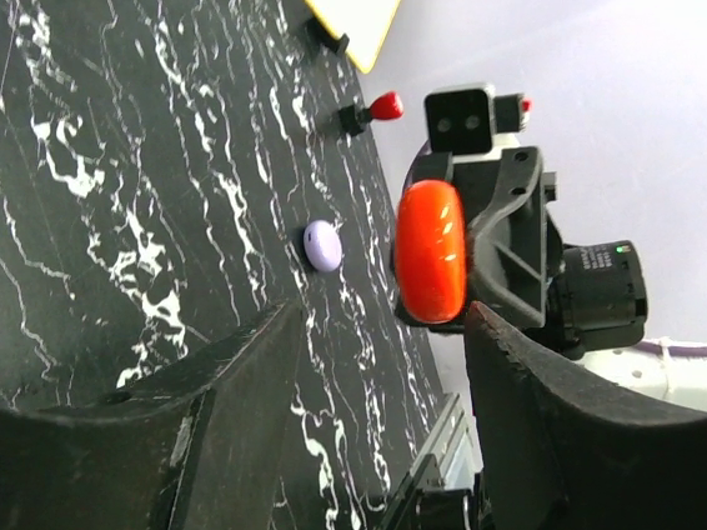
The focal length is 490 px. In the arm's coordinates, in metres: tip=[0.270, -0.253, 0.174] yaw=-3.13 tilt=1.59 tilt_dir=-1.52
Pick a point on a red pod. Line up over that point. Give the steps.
Red pod: at (429, 240)
Where the gripper would land: (17, 401)
Offset right in the picture ≈ -0.003 m
Offset up in the picture ≈ 0.021 m
Picture right, in the arm's axes = (cos(yaw), sin(yaw)) = (cos(-3.13), sin(-3.13)) = (-1.000, -0.012)
Picture up, in the arm's axes = (-sin(yaw), cos(yaw)) = (0.012, -1.000)
Move = offset right · picture right + offset up · picture up = -0.003 · (-1.000, -0.012) + 0.021 · (0.012, -1.000) = (0.003, -0.021) m
Goal = tip + move = (0.270, -0.253) + (0.003, -0.021) = (0.273, -0.274) m
Distance to move = √(0.003² + (-0.021)²) = 0.021 m
Lined up before the move (within 0.02 m)? 0.021 ≥ 0.02, so no
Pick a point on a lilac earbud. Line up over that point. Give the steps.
Lilac earbud: at (321, 238)
Where the gripper would land: (17, 401)
Offset right in the picture ≈ 0.165 m
Offset up in the picture ≈ 0.228 m
Picture right, in the arm's axes = (cos(yaw), sin(yaw)) = (cos(-3.13), sin(-3.13)) = (-1.000, -0.012)
Picture up, in the arm's axes = (-sin(yaw), cos(yaw)) = (0.012, -1.000)
Move = offset right · picture right + offset up · picture up = 0.165 · (-1.000, -0.012) + 0.228 · (0.012, -1.000) = (-0.162, -0.230) m
Goal = tip + move = (0.270, -0.253) + (-0.162, -0.230) = (0.108, -0.483) m
Distance to move = √((-0.162)² + (-0.230)²) = 0.281 m
Lined up before the move (within 0.02 m)? 0.281 ≥ 0.02, so no
